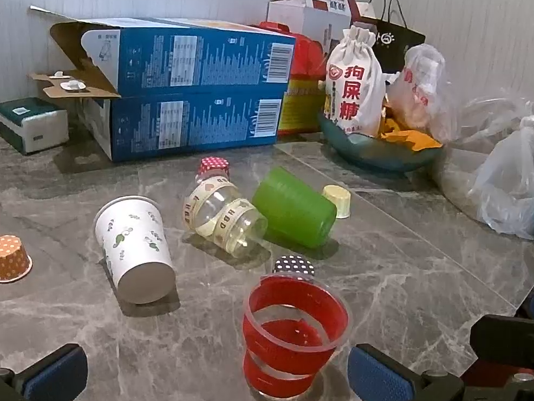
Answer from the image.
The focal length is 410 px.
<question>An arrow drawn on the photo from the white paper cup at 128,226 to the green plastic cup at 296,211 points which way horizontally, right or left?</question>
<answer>Right.</answer>
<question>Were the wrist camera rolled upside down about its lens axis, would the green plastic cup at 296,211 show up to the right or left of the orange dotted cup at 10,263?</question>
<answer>Left.</answer>
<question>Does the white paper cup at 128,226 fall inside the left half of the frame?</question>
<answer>Yes.</answer>
